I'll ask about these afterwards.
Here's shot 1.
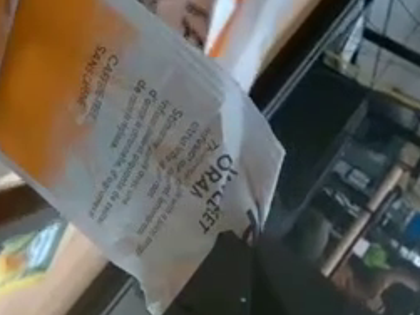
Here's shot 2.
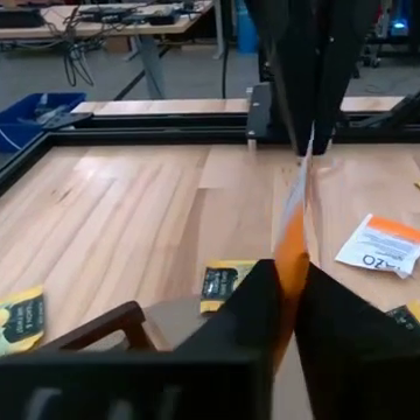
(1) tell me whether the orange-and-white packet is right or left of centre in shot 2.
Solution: right
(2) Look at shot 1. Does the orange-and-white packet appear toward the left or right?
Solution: left
